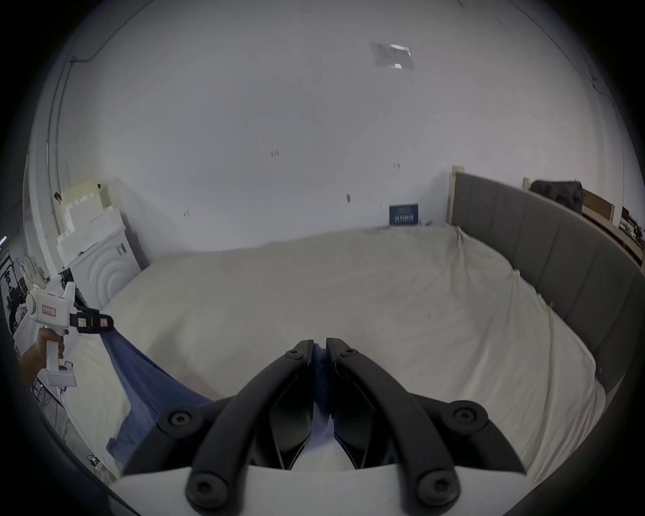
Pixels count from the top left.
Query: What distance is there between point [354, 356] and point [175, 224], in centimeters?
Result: 138.1 cm.
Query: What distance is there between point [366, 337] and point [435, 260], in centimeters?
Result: 40.6 cm.
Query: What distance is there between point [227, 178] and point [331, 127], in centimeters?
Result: 59.5 cm.
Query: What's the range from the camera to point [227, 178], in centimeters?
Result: 89.1 cm.
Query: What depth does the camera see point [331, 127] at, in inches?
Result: 30.9 in.
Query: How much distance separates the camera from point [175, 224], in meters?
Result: 1.008 m.
